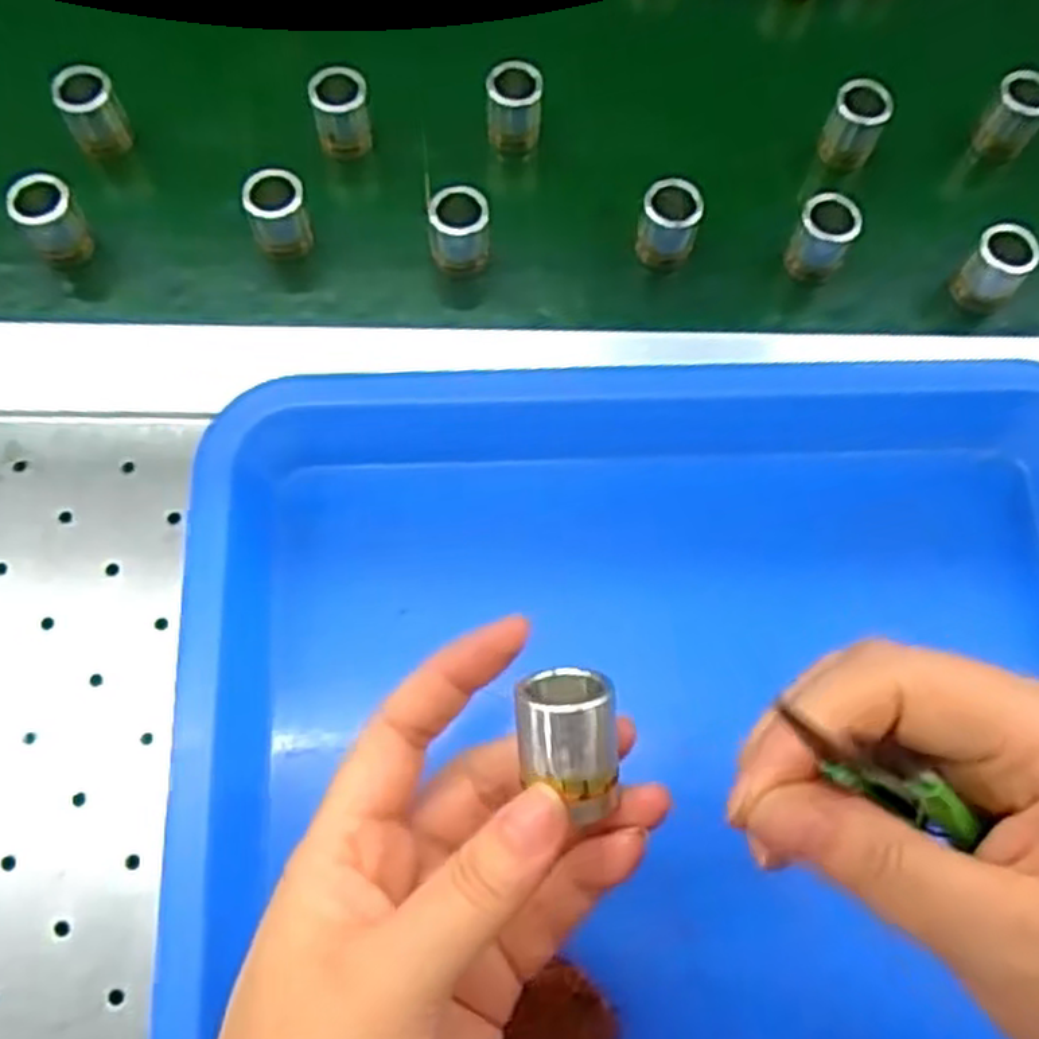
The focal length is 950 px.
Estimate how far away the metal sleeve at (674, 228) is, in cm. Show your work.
Edge pixels: (669, 177), (669, 266)
True size ≈ 3.7 cm
Size in the image = 266 − 177 = 89 px
Distance from the camera = focal length × true size / size in the image = 950 × 3.7 / 89 = 39.5 cm
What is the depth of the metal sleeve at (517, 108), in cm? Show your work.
Edge pixels: (514, 60), (514, 154)
True size ≈ 4.1 cm
Size in the image = 154 − 60 = 94 px
Distance from the camera = focal length × true size / size in the image = 950 × 4.1 / 94 = 41.4 cm
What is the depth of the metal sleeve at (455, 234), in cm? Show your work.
Edge pixels: (458, 184), (458, 274)
True size ≈ 3.6 cm
Size in the image = 274 − 184 = 90 px
Distance from the camera = focal length × true size / size in the image = 950 × 3.6 / 90 = 38.0 cm
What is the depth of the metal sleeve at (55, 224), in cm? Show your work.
Edge pixels: (25, 174), (69, 264)
True size ≈ 4.0 cm
Size in the image = √((69 − 25)² + (264 − 174)²) = 100 px
Distance from the camera = focal length × true size / size in the image = 950 × 4.0 / 100 = 38.0 cm
